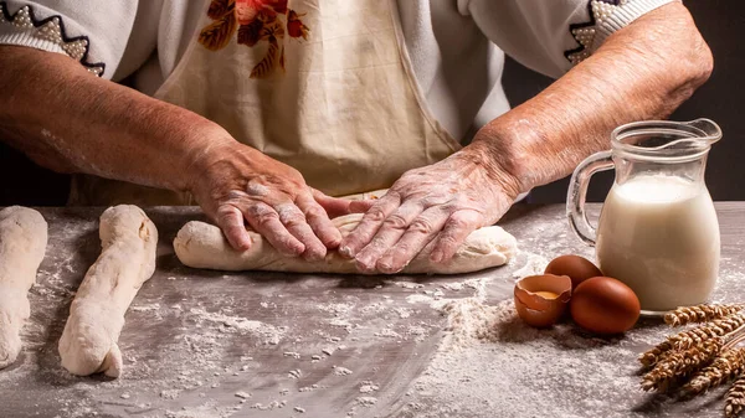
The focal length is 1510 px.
The estimated distance from the glass pitcher located at (653, 211) to the brown egg located at (605, 305) is 0.3 feet.
Seen from the camera, the surface at (385, 347) lies at a depth of 4.0 feet.
The depth at the brown egg located at (605, 305) is 4.0 feet.
Of the surface at (469, 4) and the cracked eggshell located at (543, 299), the more remote from the camera is the surface at (469, 4).
Relative to the camera, the glass pitcher located at (653, 211) sits at a depth of 4.0 feet.
The distance from the camera to the surface at (451, 235) is 4.5 feet.
The segment joining the cracked eggshell located at (543, 299) and the surface at (451, 235) has a length of 0.5 feet.
